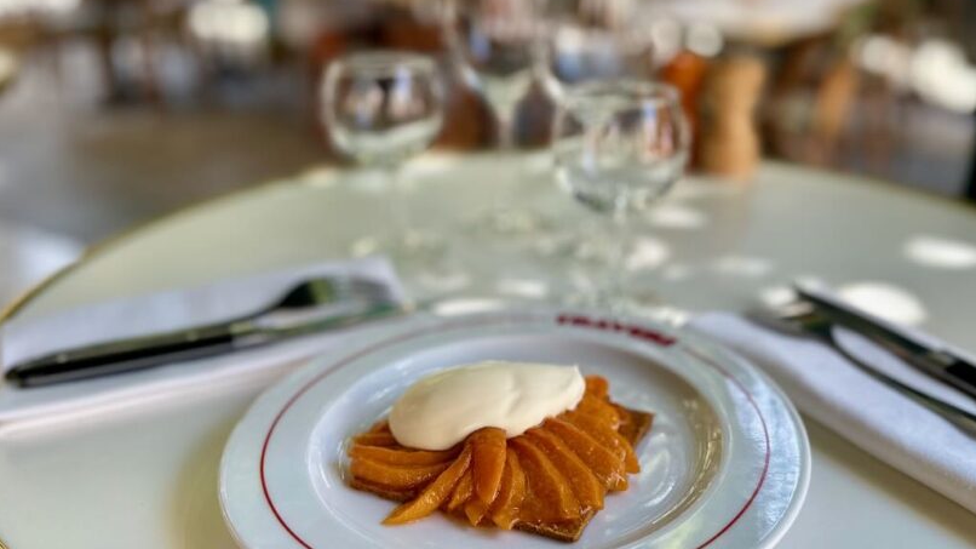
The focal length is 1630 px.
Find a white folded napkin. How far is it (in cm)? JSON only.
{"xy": [148, 321], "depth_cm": 76.8}
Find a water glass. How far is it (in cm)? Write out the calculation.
Pixel: (619, 159)
Edges: (614, 308), (624, 79)
Apparent size = √((624 − 614)² + (308 − 79)²) = 229 px
Physical size ≈ 11.0 cm
Depth = focal length × physical size ÷ apparent size = 1630 × 11.0 ÷ 229 = 78.3 cm
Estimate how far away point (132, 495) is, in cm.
66.3
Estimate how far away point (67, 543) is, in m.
0.64
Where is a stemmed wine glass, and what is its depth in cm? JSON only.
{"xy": [504, 56], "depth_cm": 94.1}
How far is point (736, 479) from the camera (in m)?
0.63
